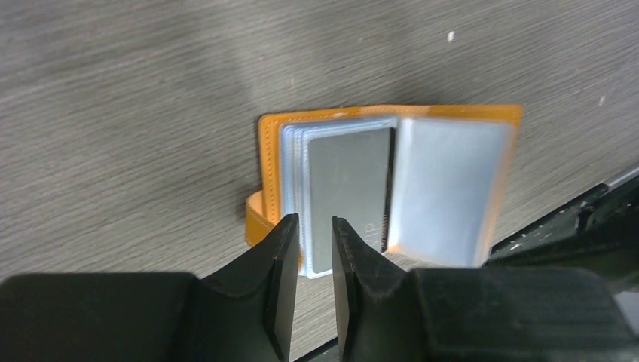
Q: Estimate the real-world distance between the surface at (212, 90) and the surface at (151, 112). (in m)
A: That's roughly 0.029 metres.
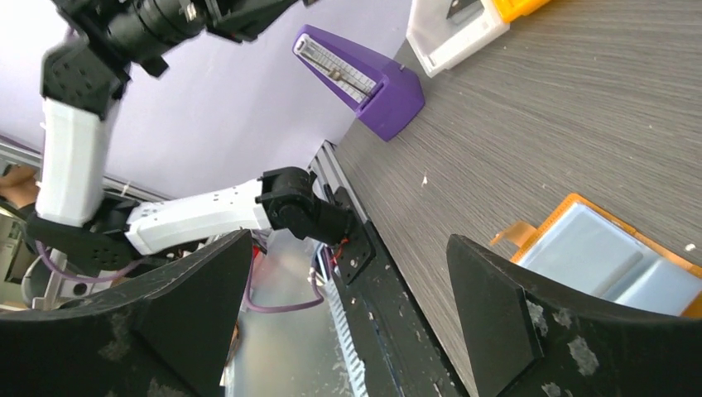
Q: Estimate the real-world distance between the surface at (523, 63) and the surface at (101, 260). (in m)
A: That's roughly 0.586 metres.
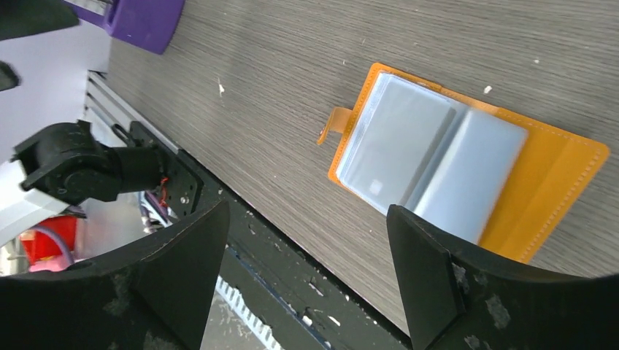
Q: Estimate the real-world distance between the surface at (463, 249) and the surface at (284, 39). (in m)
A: That's roughly 0.273 metres.
